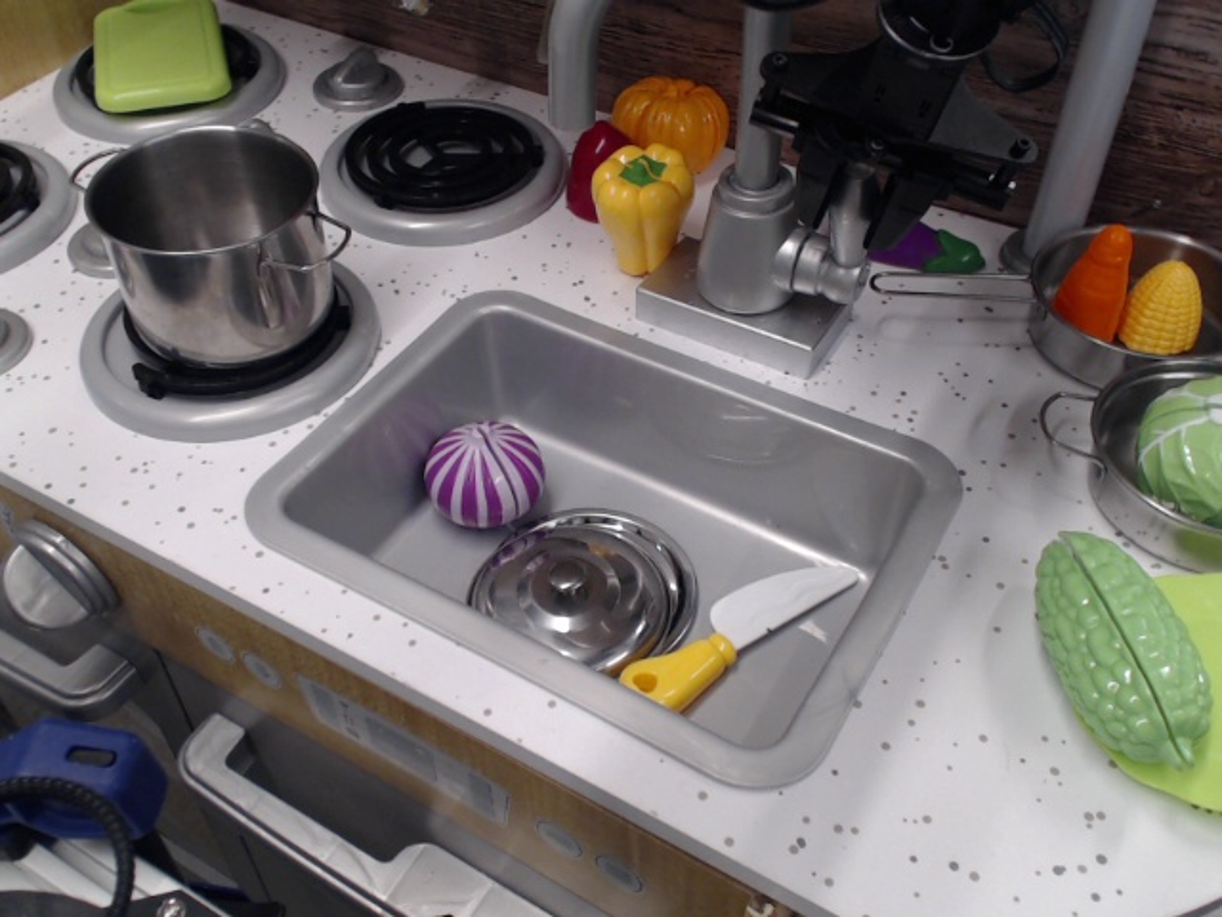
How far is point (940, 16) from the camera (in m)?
0.377
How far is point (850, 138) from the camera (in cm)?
44.3
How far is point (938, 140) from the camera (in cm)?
42.0
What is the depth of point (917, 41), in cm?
37.9
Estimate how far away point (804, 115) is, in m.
0.447
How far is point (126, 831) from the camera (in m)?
0.287
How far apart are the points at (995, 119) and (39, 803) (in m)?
0.380
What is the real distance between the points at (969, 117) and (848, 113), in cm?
4.4
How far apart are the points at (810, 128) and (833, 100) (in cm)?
2.2
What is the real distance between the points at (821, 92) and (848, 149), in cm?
2.9
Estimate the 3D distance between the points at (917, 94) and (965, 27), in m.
0.033
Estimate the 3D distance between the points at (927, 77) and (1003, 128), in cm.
4.5
